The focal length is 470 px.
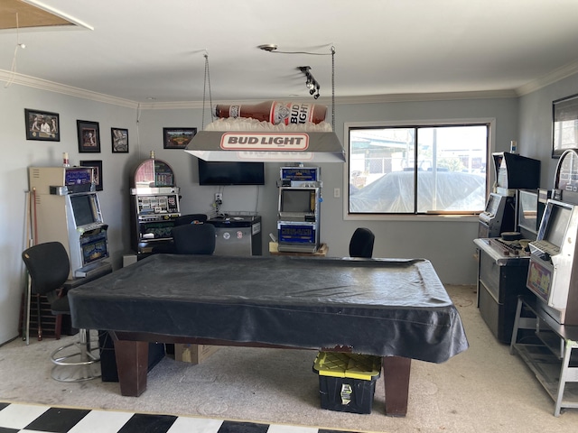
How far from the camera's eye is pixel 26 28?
292 cm

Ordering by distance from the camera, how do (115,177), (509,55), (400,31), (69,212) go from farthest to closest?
(115,177), (69,212), (509,55), (400,31)

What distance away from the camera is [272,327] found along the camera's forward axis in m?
2.82

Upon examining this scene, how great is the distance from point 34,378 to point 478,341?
3.70 m

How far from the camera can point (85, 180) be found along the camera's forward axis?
4.80 meters

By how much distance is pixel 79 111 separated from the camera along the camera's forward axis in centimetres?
531

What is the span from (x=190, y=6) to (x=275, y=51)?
3.49 feet

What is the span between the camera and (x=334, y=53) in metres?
3.62

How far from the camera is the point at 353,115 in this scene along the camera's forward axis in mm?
6086

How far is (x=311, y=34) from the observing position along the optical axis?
3.09 metres

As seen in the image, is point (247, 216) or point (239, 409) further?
point (247, 216)

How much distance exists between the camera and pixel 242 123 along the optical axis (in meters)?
3.43

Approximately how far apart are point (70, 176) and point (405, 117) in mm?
3955

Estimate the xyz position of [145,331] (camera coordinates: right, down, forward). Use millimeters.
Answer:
(-899, 723, 2951)

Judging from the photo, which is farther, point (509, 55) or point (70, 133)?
point (70, 133)

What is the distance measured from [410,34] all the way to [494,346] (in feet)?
8.93

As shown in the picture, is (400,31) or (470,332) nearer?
(400,31)

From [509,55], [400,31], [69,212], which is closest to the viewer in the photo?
[400,31]

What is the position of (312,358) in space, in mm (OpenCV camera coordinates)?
(198, 1175, 3881)

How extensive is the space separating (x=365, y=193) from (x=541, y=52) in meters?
2.92

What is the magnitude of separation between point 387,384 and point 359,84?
10.6 ft

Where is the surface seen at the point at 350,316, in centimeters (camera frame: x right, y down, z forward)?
(36, 58, 273)

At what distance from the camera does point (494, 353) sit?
397 cm
